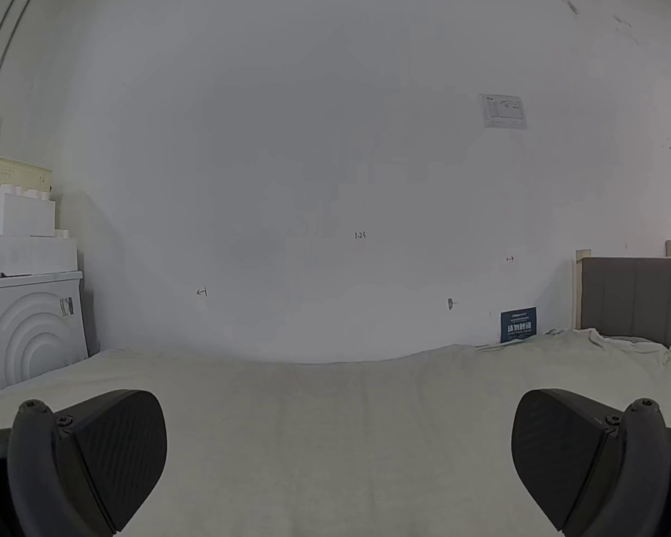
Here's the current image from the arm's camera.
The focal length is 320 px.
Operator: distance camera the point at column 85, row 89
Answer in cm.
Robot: 118 cm.
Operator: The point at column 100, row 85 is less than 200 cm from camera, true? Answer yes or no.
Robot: Yes.
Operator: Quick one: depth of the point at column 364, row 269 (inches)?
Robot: 46 in.
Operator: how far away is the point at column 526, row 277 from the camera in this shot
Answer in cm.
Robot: 115 cm.
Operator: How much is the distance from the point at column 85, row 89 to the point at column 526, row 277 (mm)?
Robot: 2411 mm.
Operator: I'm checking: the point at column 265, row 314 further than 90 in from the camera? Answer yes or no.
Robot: No.
